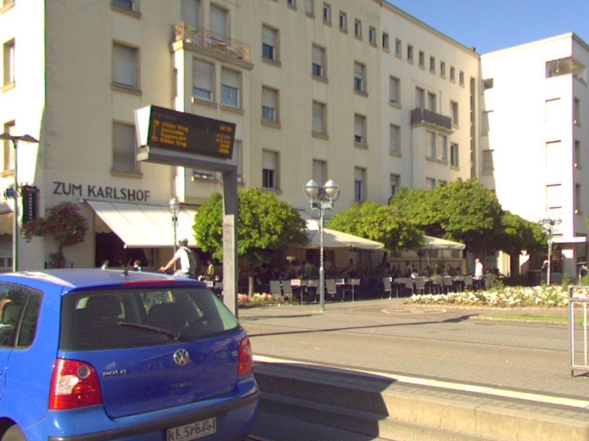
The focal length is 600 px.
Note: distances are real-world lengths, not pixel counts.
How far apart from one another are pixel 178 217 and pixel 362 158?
15.4 meters

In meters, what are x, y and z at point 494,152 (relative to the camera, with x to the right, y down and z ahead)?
(16.52, -5.42, 49.09)

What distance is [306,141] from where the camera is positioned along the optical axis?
113 feet

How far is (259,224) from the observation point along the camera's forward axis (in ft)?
70.2

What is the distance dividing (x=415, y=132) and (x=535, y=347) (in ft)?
114

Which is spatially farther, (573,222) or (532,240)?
(573,222)

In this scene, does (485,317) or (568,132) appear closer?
(485,317)

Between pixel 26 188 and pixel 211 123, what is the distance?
16512 millimetres

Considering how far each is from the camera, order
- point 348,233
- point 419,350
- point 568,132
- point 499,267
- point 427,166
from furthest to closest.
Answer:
point 499,267, point 568,132, point 427,166, point 348,233, point 419,350

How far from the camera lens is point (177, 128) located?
366 inches

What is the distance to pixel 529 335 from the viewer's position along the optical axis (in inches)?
441

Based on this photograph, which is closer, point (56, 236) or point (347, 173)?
point (56, 236)

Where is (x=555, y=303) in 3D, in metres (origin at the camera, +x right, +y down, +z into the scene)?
(7.51, 2.33, 16.80)

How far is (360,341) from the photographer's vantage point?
31.8 feet

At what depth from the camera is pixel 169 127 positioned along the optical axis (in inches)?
363

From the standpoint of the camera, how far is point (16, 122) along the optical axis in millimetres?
25225

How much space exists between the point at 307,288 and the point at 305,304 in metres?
1.66

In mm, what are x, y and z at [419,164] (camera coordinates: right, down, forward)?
(8795, -3778, 41869)

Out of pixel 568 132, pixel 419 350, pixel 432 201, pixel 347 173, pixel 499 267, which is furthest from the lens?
pixel 499 267

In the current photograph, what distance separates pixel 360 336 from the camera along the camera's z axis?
10.6 meters

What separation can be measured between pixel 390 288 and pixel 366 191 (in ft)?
43.2

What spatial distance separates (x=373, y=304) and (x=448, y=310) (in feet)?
15.7

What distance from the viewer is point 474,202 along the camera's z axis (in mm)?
32503
